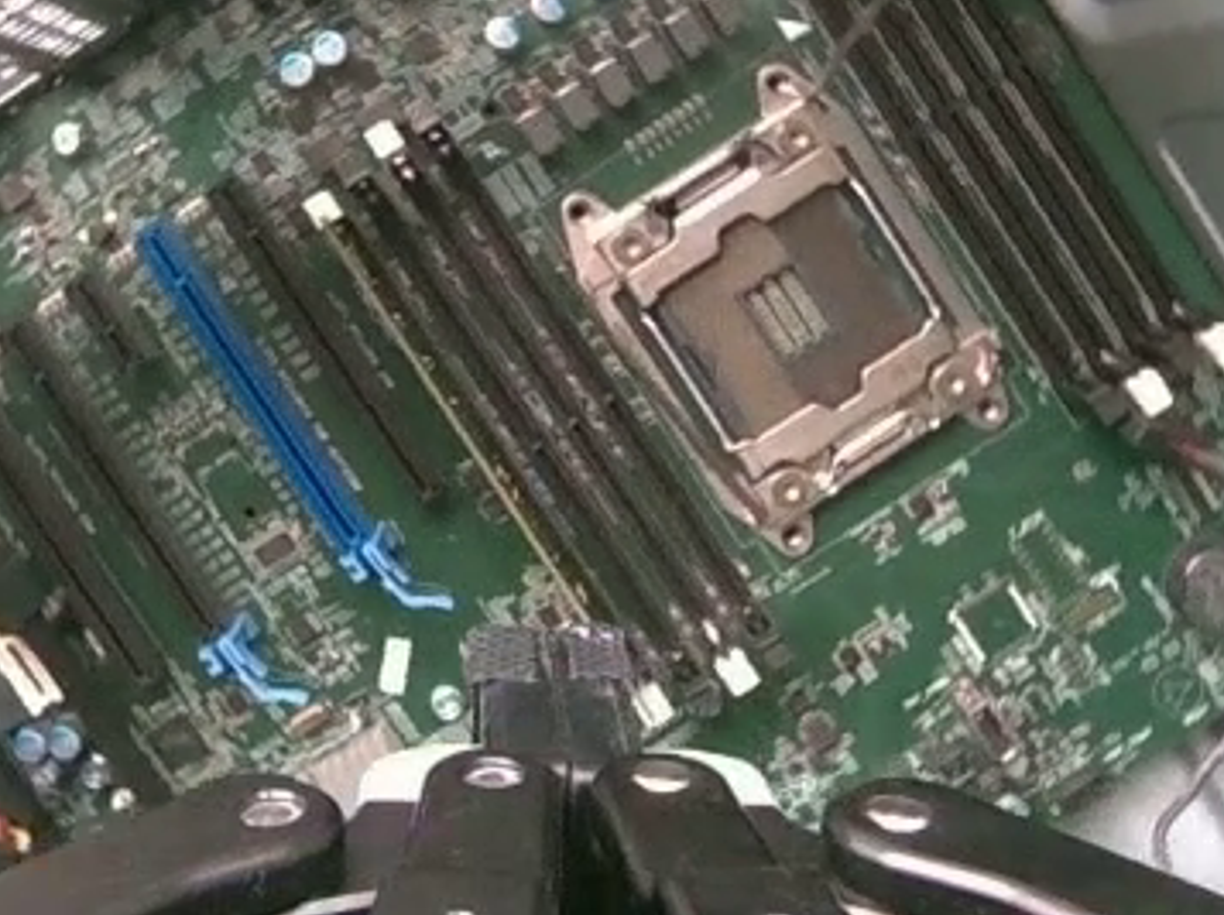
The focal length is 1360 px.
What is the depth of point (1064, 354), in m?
0.320
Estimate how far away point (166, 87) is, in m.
0.326
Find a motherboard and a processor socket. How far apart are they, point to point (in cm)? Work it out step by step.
Motherboard: at (622, 224), depth ≈ 32.1 cm
Processor socket: at (783, 293), depth ≈ 32.4 cm
Difference across the image ≈ 4.2 cm
Depth difference = 32.4 - 32.1 = 0.3 cm
Total distance = sqrt(difference across the image^2 + depth difference^2) = sqrt(4.2^2 + 0.3^2) = 4.2 cm
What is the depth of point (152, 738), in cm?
33.3
